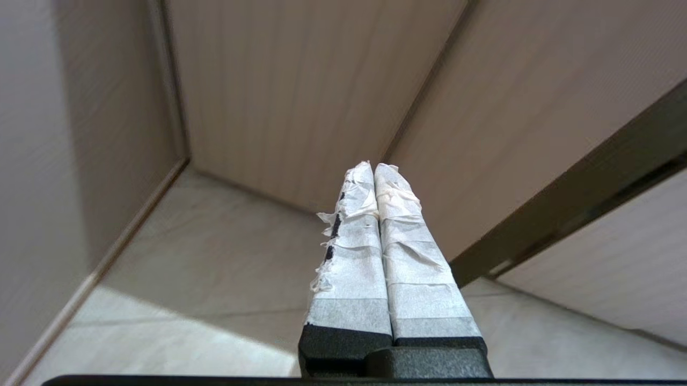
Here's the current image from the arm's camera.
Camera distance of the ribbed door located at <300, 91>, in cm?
Depth: 60 centimetres.
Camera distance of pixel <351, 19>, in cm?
Depth: 47 centimetres.
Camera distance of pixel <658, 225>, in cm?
Depth: 63 centimetres.
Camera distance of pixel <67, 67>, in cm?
Depth: 46 centimetres.
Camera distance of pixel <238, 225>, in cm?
Depth: 88 centimetres.
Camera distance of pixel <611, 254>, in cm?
Depth: 72 centimetres.
